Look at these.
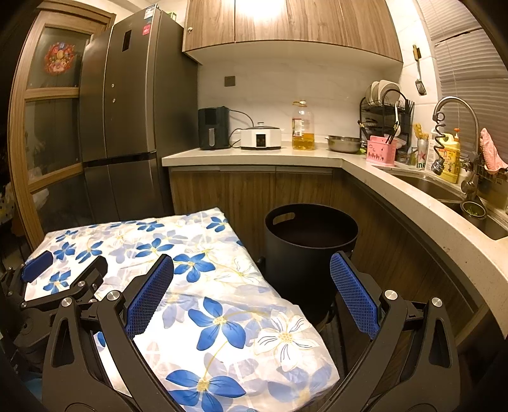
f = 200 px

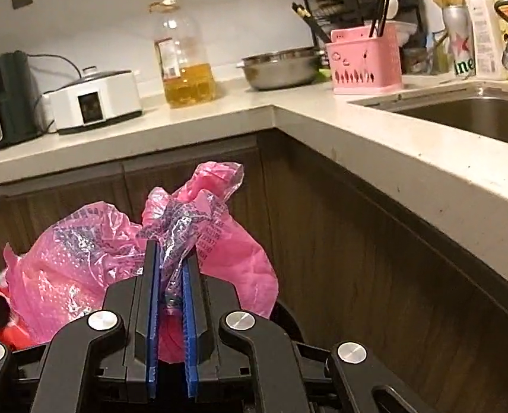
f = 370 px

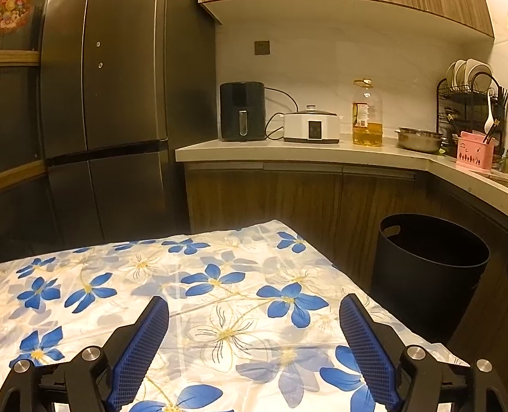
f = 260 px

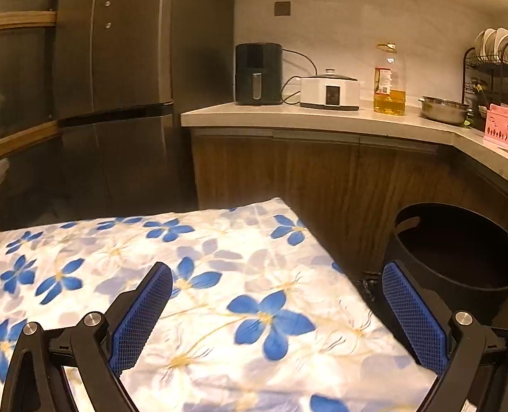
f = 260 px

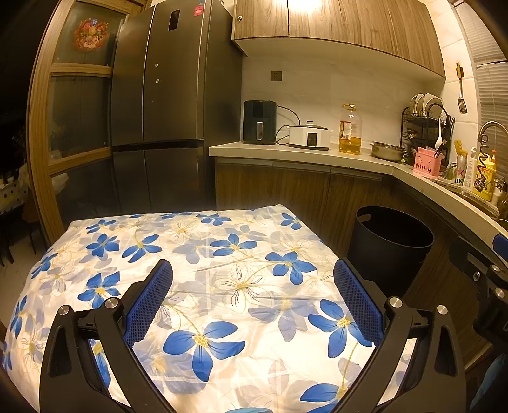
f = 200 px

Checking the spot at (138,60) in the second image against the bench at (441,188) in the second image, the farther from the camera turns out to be the spot at (138,60) in the second image.
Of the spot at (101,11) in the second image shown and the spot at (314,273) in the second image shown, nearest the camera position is the spot at (314,273) in the second image shown.
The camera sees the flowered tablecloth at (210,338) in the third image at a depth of 11.0 in.
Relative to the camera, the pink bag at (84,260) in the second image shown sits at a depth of 5.0 in.
